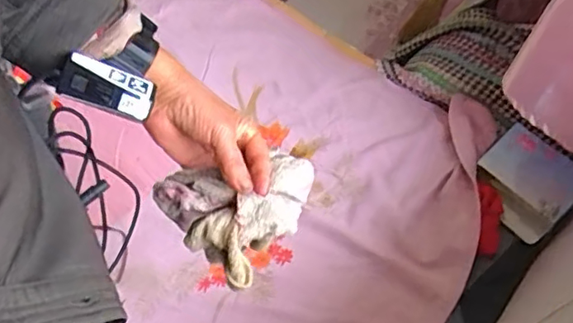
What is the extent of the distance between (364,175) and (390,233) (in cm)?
9.7

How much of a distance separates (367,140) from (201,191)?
0.444 meters

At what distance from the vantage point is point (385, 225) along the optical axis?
823 mm

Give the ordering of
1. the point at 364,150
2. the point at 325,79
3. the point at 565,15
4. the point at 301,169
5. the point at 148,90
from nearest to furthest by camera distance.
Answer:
the point at 148,90
the point at 301,169
the point at 565,15
the point at 364,150
the point at 325,79

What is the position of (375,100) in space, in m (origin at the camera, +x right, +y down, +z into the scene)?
(0.147, -0.102, 0.937)

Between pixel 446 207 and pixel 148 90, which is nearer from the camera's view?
pixel 148 90

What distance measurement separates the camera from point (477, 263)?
31.71 inches

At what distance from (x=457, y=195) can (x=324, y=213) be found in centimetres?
19.6

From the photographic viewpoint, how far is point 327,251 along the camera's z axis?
2.658 feet

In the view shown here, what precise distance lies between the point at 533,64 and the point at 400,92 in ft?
0.936

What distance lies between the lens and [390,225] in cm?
82.2

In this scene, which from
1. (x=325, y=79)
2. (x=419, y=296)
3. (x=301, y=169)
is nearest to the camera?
(x=301, y=169)

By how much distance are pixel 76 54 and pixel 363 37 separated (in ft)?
3.213

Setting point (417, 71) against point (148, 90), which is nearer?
point (148, 90)

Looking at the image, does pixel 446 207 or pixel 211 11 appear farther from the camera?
pixel 211 11

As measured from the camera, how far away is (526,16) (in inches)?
34.11

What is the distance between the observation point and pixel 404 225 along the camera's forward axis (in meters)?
0.818

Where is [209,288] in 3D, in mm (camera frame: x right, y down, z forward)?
(-110, 180, 792)

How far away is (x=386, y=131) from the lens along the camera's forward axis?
0.887m

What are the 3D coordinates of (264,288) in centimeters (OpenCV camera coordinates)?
(-3.1, 17.8, 78.5)

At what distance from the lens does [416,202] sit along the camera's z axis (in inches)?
32.64

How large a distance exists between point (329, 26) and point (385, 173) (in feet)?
1.816

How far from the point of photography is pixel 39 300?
0.923ft
